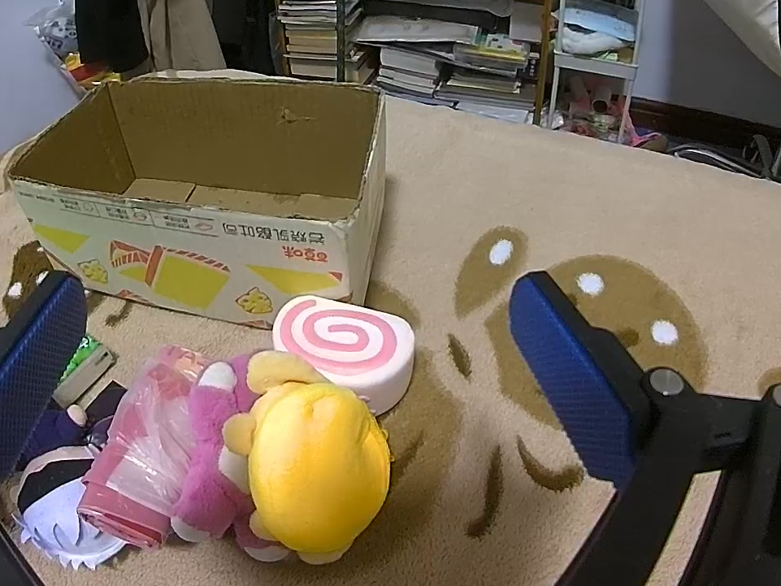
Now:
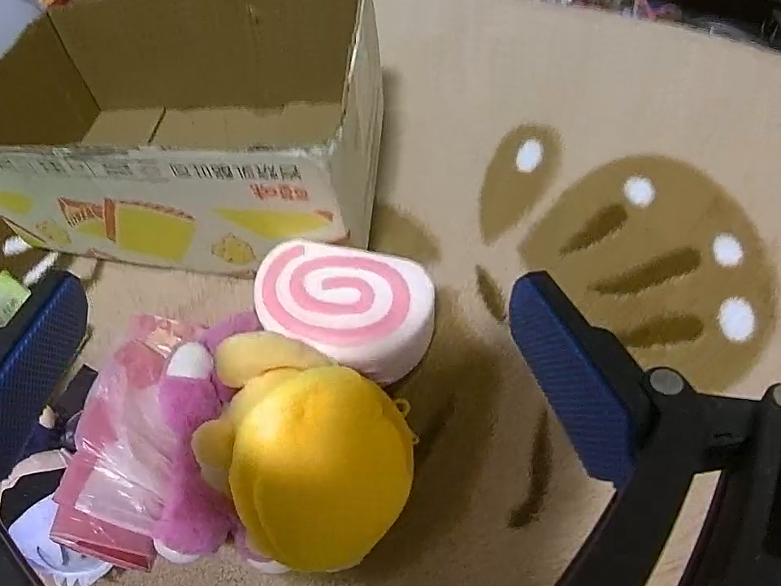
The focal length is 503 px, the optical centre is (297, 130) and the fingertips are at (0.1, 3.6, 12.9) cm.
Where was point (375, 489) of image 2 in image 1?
[362, 488]
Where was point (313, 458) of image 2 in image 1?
[317, 452]
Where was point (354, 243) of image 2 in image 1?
[355, 303]
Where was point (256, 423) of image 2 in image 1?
[275, 416]
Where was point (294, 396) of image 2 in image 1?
[307, 398]
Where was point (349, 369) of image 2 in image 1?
[347, 390]
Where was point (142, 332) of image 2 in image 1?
[170, 359]
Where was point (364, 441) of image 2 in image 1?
[357, 445]
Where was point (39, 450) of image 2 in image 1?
[63, 445]
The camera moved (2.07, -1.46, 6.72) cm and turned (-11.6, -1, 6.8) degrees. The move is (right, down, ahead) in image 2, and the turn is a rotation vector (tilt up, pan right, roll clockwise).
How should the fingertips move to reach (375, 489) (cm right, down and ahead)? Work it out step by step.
In image 1: (362, 488)
Lens distortion: noticeable, but triangulation still works here
Corrected for the turn = (362, 488) rotated by (11.6, 1, -6.8) degrees = (395, 344)
Shift in y = 344 - 489 = -145 px
Pixels from centre = 344 - 130 = 214 px
Depth = (focal length * move down - pixels from centre * move ahead) / shift = (503 * (-1.46) - 214 * 6.72) / (-145) = (-734.38 - 1438.08) / (-145) = -2172.46 / (-145) = 15.0 cm
Right of the camera ≈ 2.9 cm
Down from the camera ≈ 13.3 cm
Offset = (right, down, depth) - fingertips = (2.9, 13.3, 15.0) - (0.1, 3.6, 12.9) = (2.8, 9.7, 2.1) cm
Between the fingers? no
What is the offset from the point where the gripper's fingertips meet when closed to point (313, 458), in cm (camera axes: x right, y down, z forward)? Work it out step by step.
In image 1: (317, 452)
Lens distortion: noticeable, but triangulation still works here
Corrected for the turn = (317, 452) rotated by (11.6, 1, -6.8) degrees = (352, 319)
Shift in y = 319 - 458 = -139 px
Pixels from centre = 319 - 130 = 189 px
Depth = (focal length * move down - pixels from centre * move ahead) / shift = (503 * (-1.46) - 189 * 6.72) / (-139) = (-734.38 - 1270.08) / (-139) = -2004.46 / (-139) = 14.4 cm
Right of the camera ≈ 0.5 cm
Down from the camera ≈ 11.1 cm
Offset = (right, down, depth) - fingertips = (0.5, 11.1, 14.4) - (0.1, 3.6, 12.9) = (0.4, 7.5, 1.5) cm
Between the fingers? no
